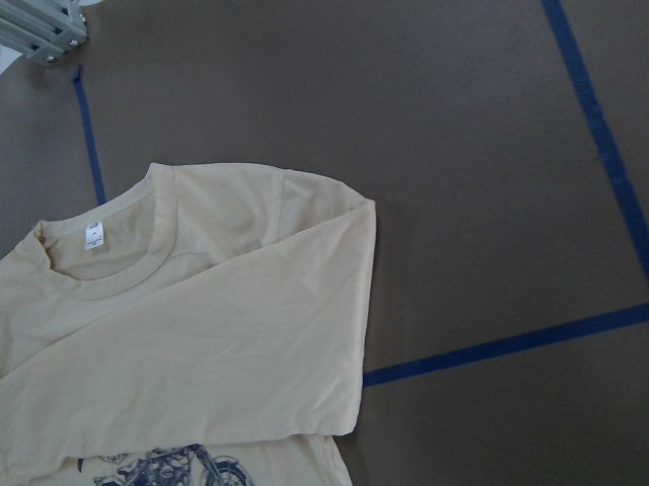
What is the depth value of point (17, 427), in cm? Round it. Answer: Depth: 45 centimeters.
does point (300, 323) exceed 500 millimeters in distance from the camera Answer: No
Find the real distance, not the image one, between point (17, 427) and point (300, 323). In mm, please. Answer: Around 328 millimeters, point to point.
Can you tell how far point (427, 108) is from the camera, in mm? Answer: Roughly 331 millimeters.
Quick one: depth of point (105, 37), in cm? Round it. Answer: 46 centimeters, roughly.
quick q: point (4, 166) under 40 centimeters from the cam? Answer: No
